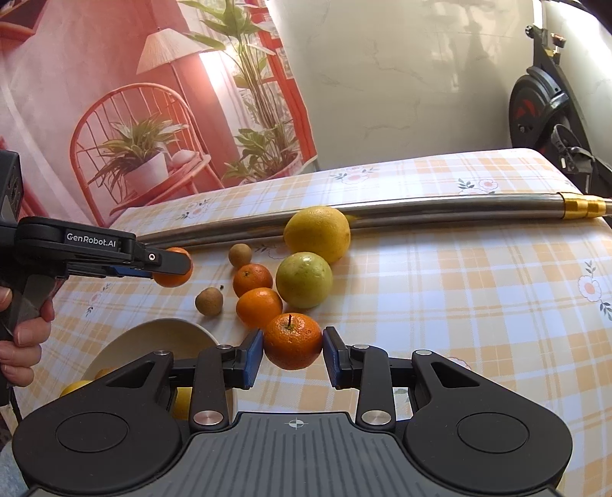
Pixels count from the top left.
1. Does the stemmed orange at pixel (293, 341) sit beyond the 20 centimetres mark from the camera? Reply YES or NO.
NO
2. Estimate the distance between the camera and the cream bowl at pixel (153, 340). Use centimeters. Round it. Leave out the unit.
25
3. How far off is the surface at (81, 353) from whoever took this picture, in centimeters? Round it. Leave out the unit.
30
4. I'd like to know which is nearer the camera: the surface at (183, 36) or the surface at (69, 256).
surface at (69, 256)
